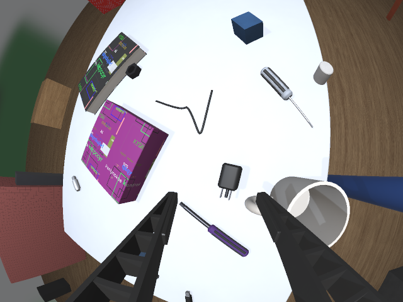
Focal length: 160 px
To center the screwdriver seen at (219, 233) on the tool axis, the gripper moves one centimetre to the right and thirteen centimetres down.
The off-center distance of the mug seen at (311, 206) from the gripper centerline is fourteen centimetres to the right.
Measured from the fingertips, the box seen at (122, 151) is twenty-one centimetres away.
Right now, the cylinder seen at (323, 73) is twenty-five centimetres from the gripper tips.
Along where the gripper points, the separation between its tips and the screwdriver seen at (219, 233) is nine centimetres.
The fingertips would draw level with the mug seen at (311, 206) after a forward move of seven centimetres.
The plug seen at (229, 178) lies ahead of the gripper tips, along the gripper axis, by eleven centimetres.
